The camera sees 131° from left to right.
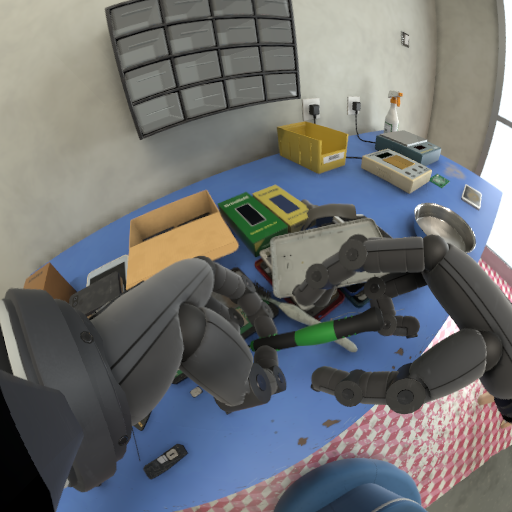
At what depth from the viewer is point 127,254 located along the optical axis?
1.423 feet

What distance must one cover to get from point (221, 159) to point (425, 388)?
69.8cm

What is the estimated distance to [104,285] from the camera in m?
0.29

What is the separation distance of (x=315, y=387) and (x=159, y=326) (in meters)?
0.11

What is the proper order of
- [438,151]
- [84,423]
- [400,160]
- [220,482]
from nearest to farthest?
[84,423] → [220,482] → [400,160] → [438,151]

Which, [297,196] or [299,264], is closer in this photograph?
[299,264]

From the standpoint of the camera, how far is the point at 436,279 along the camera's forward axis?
3.29 inches

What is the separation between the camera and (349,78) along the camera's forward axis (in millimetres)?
640

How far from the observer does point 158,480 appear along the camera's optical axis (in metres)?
0.15

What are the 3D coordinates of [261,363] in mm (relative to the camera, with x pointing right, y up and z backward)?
(4, -71, -136)

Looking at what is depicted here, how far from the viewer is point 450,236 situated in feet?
1.12

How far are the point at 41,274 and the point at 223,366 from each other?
0.43 metres

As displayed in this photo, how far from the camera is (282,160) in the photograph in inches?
25.59

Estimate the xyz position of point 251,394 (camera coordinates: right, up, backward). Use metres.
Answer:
(-0.002, -0.063, -0.089)

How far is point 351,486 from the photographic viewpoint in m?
0.40

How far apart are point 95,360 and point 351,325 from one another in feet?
0.42

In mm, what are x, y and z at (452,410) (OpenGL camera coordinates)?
(941, -740, -587)

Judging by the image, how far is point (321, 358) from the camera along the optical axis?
0.827 feet

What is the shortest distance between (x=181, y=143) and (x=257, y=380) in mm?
619

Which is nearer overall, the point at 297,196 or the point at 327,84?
the point at 297,196

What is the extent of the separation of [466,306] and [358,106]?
3.183ft

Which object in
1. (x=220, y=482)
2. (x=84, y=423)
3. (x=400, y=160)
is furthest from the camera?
(x=400, y=160)

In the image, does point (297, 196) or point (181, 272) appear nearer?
point (181, 272)
